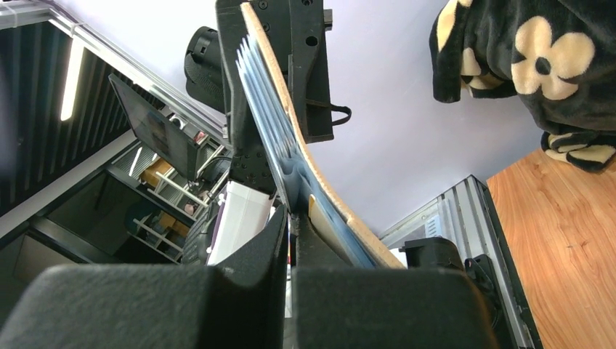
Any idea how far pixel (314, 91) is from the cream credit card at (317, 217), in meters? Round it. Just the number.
0.12

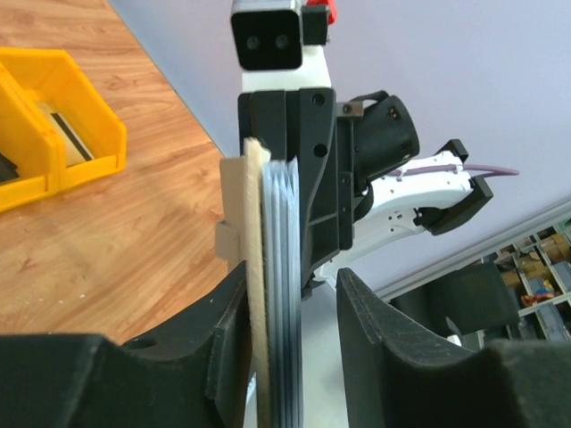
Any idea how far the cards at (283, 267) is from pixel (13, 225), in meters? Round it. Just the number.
0.48

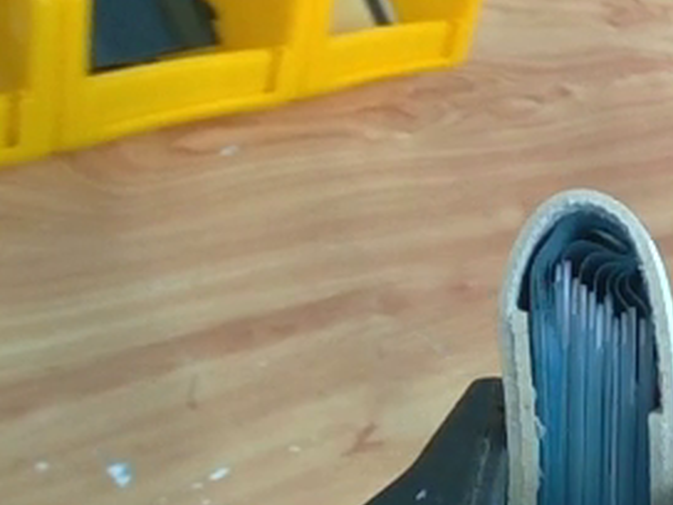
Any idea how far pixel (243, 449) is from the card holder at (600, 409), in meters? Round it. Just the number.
0.38

